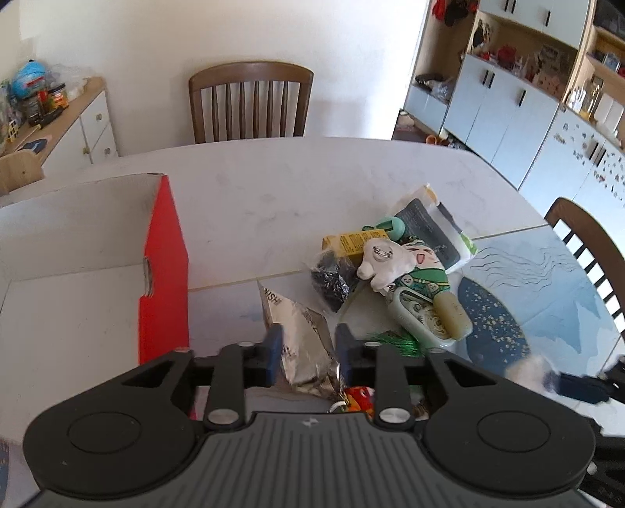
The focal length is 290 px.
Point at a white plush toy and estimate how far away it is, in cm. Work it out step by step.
Location: (387, 260)
Edges: (363, 246), (399, 276)
Apparent span = √((399 − 363)² + (276 − 246)²) = 47 px
Actual span ≈ 4.6 cm
Distance = focal length × actual span ÷ apparent span = 290 × 4.6 ÷ 47 = 28.4 cm
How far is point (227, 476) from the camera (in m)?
0.042
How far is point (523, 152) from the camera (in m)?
1.635
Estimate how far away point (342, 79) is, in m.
1.071
